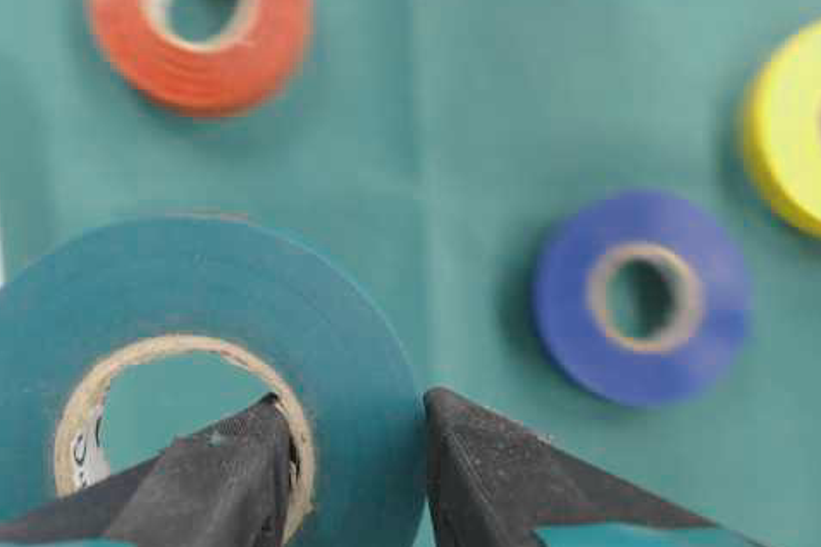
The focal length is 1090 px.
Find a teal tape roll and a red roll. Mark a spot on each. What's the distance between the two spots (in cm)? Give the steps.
Teal tape roll: pixel (141, 289), depth ~ 13.1 cm
Red roll: pixel (222, 74), depth ~ 38.3 cm
Difference in the image plane ~ 9.9 cm
Depth difference = 38.3 - 13.1 = 25.2 cm
Total distance = sqrt(difference in the image plane**2 + depth difference**2) = sqrt(9.9**2 + 25.2**2) = 27.1 cm
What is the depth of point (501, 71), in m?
0.405
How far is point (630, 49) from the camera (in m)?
0.407
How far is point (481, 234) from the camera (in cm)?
40.4
